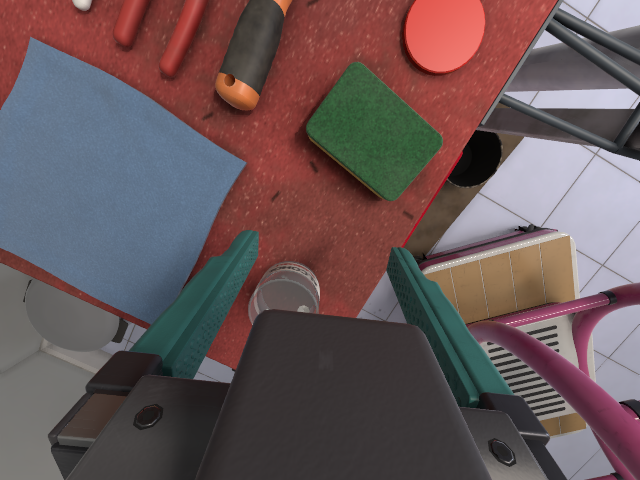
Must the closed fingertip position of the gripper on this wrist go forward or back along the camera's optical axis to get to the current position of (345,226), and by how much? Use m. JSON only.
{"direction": "forward", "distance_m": 0.093}

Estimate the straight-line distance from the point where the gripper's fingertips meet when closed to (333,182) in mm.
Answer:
104

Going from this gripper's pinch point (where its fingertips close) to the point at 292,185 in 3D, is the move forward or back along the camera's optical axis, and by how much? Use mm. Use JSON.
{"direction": "forward", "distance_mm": 85}

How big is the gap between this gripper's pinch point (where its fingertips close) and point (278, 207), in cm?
10.6

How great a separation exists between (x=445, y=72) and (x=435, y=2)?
5.1 centimetres

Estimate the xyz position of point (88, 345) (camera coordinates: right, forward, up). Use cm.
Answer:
(-62.4, 73.0, -28.4)

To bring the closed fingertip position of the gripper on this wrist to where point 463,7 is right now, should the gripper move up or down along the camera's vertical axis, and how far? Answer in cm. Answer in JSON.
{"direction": "up", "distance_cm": 18.9}

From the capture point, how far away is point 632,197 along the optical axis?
982 millimetres

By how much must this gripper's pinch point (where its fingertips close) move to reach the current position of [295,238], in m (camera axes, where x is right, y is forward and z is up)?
(-0.026, 0.097, 0.008)

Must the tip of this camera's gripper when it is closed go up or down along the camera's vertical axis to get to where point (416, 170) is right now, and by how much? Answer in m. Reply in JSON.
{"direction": "up", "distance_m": 0.063}

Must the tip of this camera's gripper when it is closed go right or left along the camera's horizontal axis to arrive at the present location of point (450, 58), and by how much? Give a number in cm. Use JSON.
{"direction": "right", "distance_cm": 10.4}

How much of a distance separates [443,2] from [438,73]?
0.162 feet

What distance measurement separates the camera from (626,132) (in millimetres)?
239

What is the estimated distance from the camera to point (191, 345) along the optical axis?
83 millimetres

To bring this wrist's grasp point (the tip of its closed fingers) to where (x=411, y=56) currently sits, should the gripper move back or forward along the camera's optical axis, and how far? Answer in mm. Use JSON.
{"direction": "forward", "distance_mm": 53}

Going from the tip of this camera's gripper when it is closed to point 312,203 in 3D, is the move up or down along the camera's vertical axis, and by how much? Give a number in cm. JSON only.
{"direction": "up", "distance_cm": 4.2}

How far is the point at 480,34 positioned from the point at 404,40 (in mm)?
60

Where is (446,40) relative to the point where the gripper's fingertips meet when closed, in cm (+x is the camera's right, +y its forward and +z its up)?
(9.9, 4.9, 16.7)

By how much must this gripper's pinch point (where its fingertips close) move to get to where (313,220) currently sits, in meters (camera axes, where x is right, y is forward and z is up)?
(-0.009, 0.092, 0.026)

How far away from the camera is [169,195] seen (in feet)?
0.831
